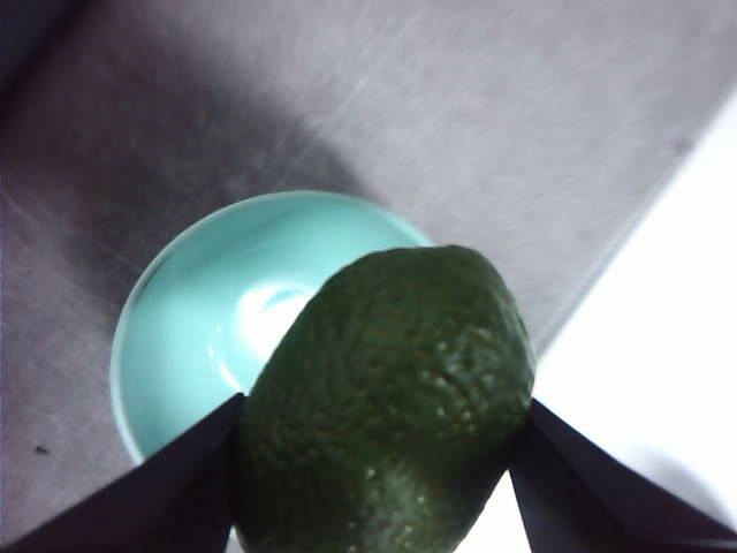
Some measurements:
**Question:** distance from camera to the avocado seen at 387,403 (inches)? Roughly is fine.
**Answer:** about 3 inches

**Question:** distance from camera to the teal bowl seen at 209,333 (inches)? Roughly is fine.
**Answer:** about 8 inches

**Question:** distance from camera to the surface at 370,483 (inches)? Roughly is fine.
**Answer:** about 3 inches

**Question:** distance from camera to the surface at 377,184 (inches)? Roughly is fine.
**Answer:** about 9 inches

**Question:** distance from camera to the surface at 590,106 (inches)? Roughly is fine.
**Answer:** about 10 inches

